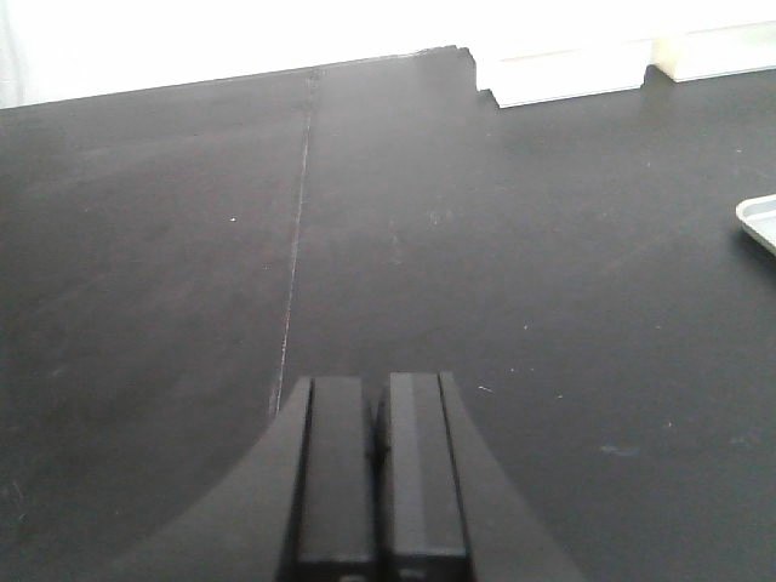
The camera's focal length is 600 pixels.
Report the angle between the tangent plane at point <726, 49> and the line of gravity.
14°

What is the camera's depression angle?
39°

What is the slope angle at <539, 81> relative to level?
79°

